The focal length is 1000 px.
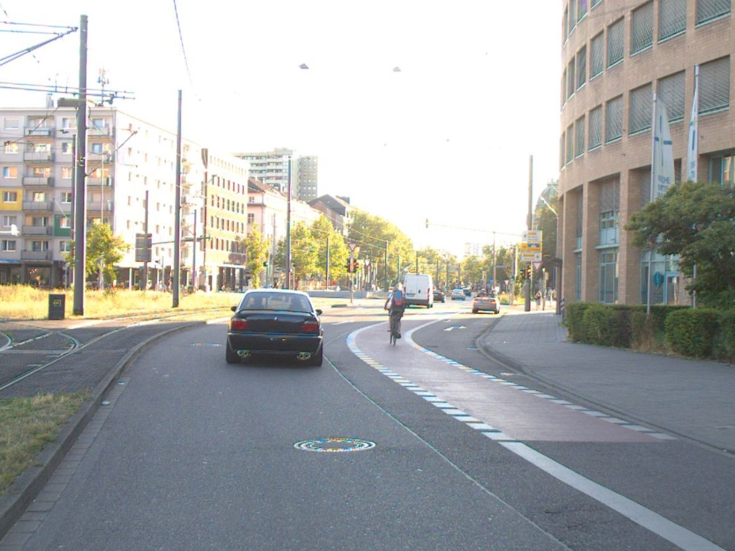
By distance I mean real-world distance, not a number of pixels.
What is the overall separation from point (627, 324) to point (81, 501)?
786 inches

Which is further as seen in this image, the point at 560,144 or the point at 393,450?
the point at 560,144

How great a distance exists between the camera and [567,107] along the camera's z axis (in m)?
57.1

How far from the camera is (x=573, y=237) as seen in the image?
187 ft

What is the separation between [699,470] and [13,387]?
29.9 ft

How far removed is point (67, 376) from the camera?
14.6 m

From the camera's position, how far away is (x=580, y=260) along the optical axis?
5605 centimetres

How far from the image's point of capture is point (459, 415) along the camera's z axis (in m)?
11.6

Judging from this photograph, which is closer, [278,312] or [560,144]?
[278,312]

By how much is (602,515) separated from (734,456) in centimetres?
316

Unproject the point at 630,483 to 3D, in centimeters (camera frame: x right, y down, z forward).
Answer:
(204, 154, 771)

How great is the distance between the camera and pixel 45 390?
41.2 feet

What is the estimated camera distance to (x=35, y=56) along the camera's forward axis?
19.5 metres

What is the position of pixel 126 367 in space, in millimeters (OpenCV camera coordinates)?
(-3878, 1409, 16240)

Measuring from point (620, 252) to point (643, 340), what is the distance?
2310 centimetres

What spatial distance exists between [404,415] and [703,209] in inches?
472

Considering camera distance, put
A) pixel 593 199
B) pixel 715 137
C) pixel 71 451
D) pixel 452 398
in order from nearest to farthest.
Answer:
1. pixel 71 451
2. pixel 452 398
3. pixel 715 137
4. pixel 593 199

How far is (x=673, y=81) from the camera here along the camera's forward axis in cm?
4243

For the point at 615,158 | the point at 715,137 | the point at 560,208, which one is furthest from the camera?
the point at 560,208

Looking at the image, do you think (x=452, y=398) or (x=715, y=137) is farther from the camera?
(x=715, y=137)

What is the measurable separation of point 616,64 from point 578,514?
43936 mm

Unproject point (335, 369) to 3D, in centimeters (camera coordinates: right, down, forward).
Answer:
(-57, 162, 1808)

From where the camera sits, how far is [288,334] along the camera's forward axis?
59.3 feet
